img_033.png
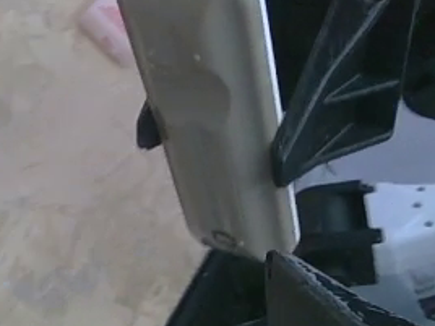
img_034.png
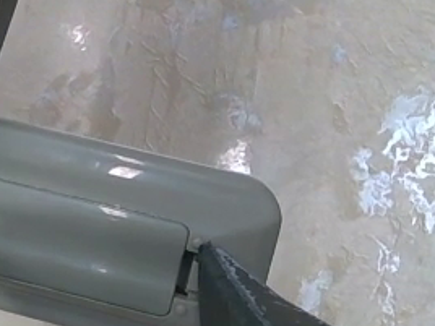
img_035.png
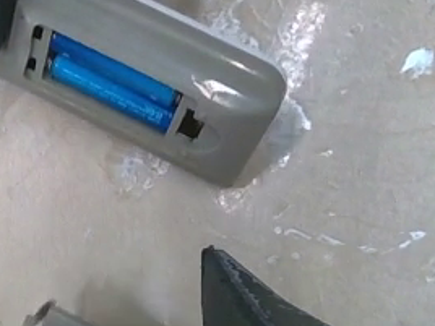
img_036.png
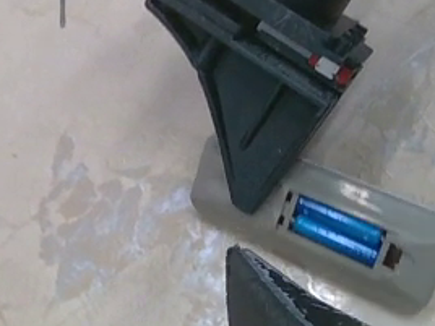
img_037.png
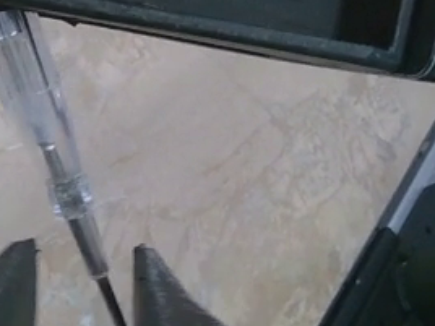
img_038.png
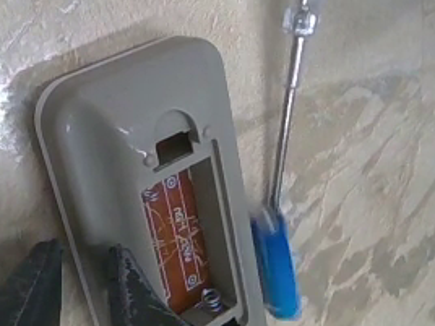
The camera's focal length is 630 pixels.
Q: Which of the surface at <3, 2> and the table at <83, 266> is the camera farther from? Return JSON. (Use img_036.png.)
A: {"answer": "surface at <3, 2>"}
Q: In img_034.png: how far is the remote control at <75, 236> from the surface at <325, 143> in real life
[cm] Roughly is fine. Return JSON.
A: {"answer_cm": 16}
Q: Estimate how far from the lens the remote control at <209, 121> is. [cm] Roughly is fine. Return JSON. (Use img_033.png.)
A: {"answer_cm": 23}
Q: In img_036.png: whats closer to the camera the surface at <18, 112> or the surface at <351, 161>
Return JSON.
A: {"answer": "surface at <351, 161>"}
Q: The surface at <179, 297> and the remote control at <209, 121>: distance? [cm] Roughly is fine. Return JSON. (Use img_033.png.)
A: {"answer_cm": 37}
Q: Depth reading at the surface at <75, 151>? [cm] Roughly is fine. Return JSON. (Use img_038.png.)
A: {"answer_cm": 14}
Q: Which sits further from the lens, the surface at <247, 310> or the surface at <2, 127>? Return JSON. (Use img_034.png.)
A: {"answer": "surface at <2, 127>"}
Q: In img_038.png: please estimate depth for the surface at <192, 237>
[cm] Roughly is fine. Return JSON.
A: {"answer_cm": 16}
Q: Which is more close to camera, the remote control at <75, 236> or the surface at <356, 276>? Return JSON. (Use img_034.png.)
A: {"answer": "remote control at <75, 236>"}
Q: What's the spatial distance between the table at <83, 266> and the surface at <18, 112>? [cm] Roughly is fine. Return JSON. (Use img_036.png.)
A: {"answer_cm": 13}
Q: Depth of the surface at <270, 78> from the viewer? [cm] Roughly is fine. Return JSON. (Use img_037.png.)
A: {"answer_cm": 51}
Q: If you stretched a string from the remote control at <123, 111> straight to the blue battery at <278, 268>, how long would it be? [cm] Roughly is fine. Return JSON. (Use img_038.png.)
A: {"answer_cm": 9}
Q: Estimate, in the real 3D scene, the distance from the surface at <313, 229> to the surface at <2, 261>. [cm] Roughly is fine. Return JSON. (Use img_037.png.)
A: {"answer_cm": 37}
